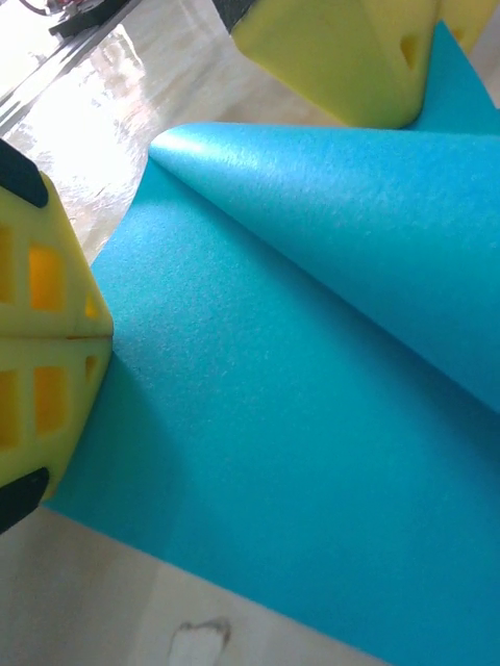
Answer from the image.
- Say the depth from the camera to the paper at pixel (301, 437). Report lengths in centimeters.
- It's about 6.1 centimetres away.
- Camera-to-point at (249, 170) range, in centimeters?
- I'd estimate 8.5 centimetres.
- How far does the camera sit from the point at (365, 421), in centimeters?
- It's 5.9 centimetres away.
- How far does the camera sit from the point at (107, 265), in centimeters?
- It's roughly 10.6 centimetres from the lens.
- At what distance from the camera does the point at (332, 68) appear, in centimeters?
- It's about 8.0 centimetres away.
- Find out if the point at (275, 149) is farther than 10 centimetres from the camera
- no
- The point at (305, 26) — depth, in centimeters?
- It's about 7.4 centimetres away.
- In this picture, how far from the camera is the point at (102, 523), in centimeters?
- I'd say 6.6 centimetres.
